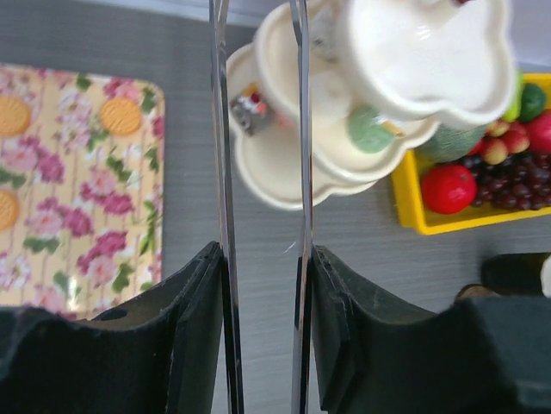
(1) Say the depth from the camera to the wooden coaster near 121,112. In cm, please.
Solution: 42.5
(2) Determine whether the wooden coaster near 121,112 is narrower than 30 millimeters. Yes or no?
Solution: No.
